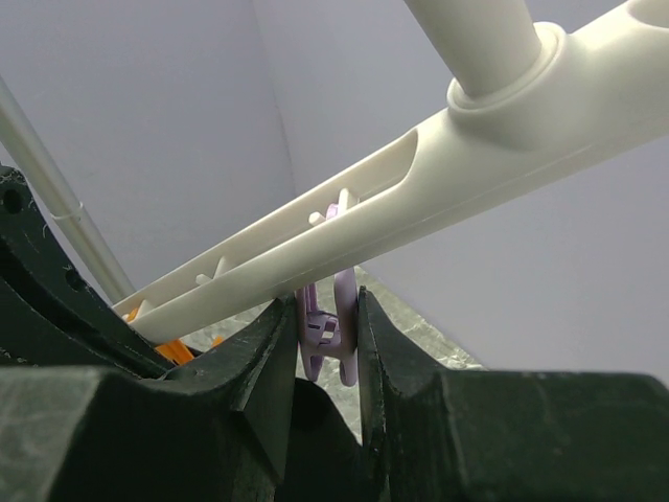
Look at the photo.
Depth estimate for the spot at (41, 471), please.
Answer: Looks like 2.9 cm.
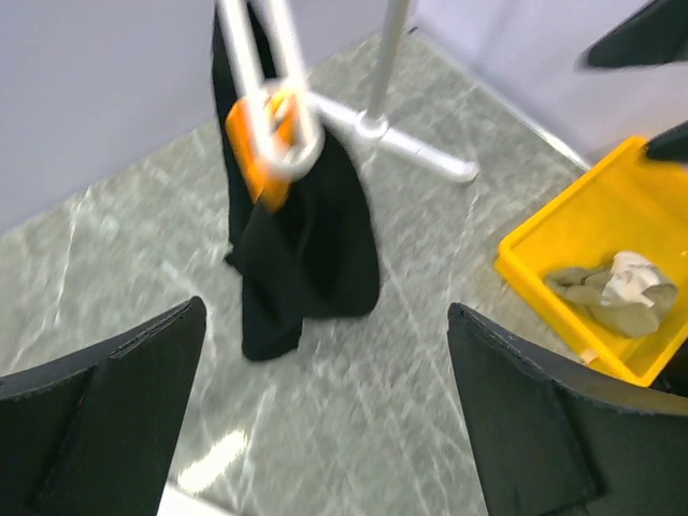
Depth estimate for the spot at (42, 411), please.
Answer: Looks like 7.0 cm.
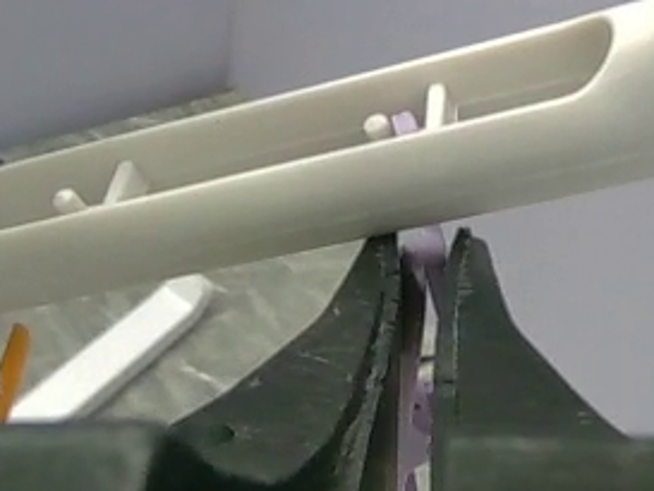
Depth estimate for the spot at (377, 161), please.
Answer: Looks like 13.2 cm.
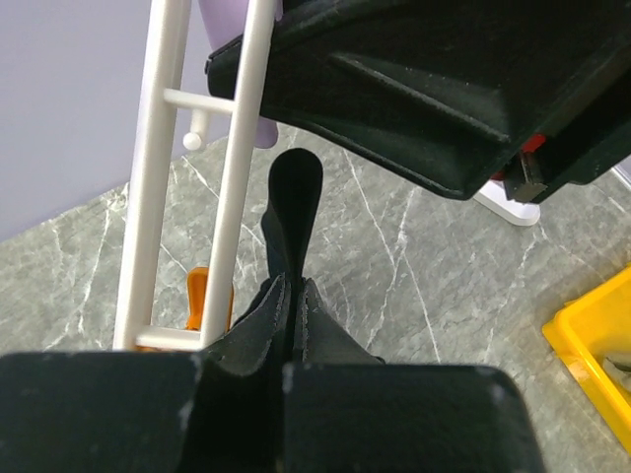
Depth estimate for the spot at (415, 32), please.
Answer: Looks like 8.5 cm.
